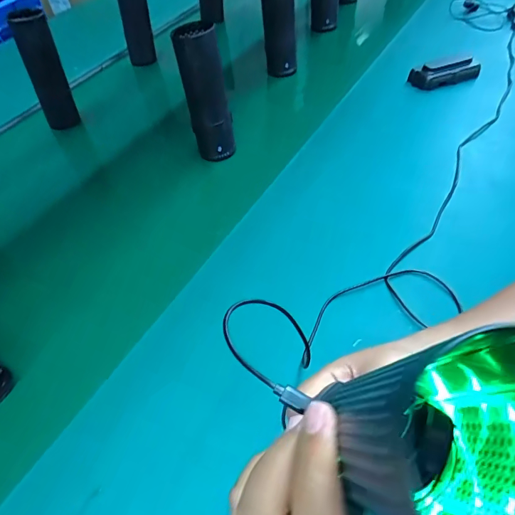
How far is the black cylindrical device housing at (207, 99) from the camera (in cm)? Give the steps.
Edge pixels: (190, 22), (220, 160)
Actual size ≈ 19.1 cm
Size in the image = √((220 − 190)² + (160 − 22)²) = 141 px
Focal length ≈ 410 px
Distance from the camera = focal length × actual size ÷ size in the image = 410 × 19.1 ÷ 141 = 55.5 cm
